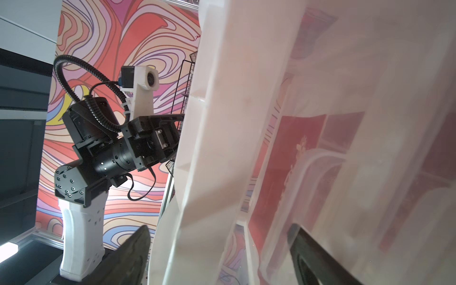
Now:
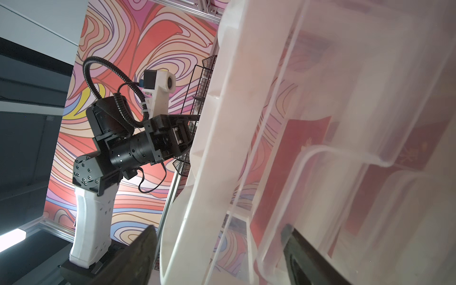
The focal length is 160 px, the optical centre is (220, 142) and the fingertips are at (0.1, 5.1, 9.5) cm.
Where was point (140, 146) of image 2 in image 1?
[123, 152]
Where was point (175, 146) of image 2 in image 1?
[159, 151]
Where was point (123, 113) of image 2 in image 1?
[98, 117]
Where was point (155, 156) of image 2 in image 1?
[136, 163]
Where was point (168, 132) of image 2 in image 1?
[151, 136]
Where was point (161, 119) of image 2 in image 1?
[140, 122]
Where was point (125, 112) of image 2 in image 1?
[100, 116]
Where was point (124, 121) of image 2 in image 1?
[101, 126]
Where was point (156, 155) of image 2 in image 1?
[137, 163]
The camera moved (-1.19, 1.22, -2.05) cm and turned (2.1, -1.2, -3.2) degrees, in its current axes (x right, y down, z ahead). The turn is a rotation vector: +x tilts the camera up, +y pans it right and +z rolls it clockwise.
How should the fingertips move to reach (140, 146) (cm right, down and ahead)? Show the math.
Same point in image 1: (123, 152)
Lens distortion: small
Without the rotation = (123, 152) rotated by (-2.1, 1.2, 3.2) degrees = (127, 152)
Parallax in x = 127 − 140 = -13 px
Pixels from centre = 127 − 220 = -93 px
Depth = (focal length × move right − pixels from centre × move ahead) / parallax = (160 × (-1.19) − (-93) × (-2.05)) / (-13) = (-190.4 − 190.65) / (-13) = -381.05 / (-13) = 29.3 cm
Right of the camera = (x − centre x) × depth / focal length = (140 − 220) × 29.3 / 160 = -14.7 cm
Down from the camera = (y − centre y) × depth / focal length = (146 − 142) × 29.3 / 160 = 0.7 cm
Offset = (right, down, depth) − fingertips = (-14.7, 0.7, 29.3) − (0.1, 5.1, 9.5) = (-14.8, -4.4, 19.8) cm
Between the fingers? no
